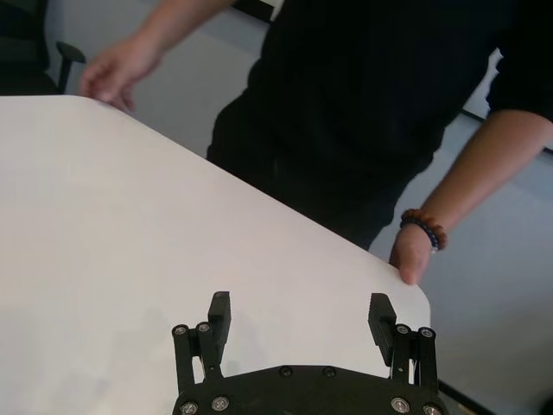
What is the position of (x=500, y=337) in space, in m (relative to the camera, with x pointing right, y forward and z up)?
(0.742, 1.126, -0.423)

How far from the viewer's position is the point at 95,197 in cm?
31.8

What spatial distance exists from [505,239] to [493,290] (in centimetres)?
18.1

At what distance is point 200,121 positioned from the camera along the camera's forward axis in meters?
1.395

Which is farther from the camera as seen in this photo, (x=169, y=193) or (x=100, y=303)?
(x=169, y=193)

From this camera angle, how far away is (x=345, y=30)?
15.90 inches

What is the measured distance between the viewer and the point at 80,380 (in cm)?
19.3

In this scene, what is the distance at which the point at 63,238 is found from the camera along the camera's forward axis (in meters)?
0.267

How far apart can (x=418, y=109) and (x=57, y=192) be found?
41.3cm

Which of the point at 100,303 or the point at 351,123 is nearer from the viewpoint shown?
the point at 100,303

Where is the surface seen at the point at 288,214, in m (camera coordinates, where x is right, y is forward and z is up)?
(0.012, 0.423, -0.005)

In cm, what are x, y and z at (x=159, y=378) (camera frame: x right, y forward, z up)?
(-7.4, 21.0, -10.4)

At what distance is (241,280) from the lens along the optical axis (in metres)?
0.304

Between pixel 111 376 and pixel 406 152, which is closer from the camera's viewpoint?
pixel 111 376

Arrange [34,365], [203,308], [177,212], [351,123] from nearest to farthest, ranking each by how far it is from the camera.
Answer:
[34,365] < [203,308] < [177,212] < [351,123]

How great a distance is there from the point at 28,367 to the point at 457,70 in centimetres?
48.8

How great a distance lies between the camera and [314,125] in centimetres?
46.2

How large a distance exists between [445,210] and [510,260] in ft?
2.673

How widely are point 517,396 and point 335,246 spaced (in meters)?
1.257

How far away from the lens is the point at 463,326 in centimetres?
116.9

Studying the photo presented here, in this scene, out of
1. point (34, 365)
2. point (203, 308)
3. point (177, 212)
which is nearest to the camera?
point (34, 365)

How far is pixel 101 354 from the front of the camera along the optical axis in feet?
0.685

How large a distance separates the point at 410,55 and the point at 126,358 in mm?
410
